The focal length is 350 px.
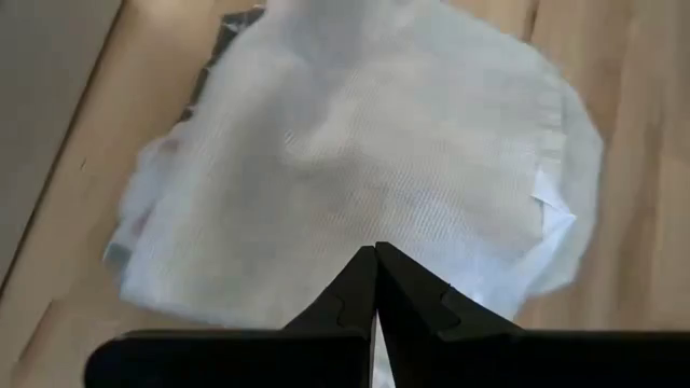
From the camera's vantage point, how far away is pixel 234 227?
0.153 m

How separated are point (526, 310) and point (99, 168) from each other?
315 mm

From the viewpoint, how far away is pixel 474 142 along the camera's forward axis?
16.9 centimetres

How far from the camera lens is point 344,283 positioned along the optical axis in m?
0.074

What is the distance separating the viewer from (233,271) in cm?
14.9

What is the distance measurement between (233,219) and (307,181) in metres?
0.037

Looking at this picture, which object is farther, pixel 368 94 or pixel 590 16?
pixel 590 16

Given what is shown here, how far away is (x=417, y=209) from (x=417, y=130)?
0.040m

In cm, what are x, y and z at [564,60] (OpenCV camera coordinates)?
(19.5, -12.3, 31.1)

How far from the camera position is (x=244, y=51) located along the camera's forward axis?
0.568 ft

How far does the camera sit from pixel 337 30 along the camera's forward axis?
0.189m

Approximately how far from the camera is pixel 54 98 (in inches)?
8.80

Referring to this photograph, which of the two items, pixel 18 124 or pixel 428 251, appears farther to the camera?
pixel 18 124

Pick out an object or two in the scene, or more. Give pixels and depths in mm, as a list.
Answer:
- cloth (356,152): 162 mm

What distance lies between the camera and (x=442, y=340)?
0.054 m

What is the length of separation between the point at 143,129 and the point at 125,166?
2.9 cm

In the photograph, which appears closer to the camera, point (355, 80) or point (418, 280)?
point (418, 280)

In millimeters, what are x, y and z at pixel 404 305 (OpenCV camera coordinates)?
(12, 23, 73)
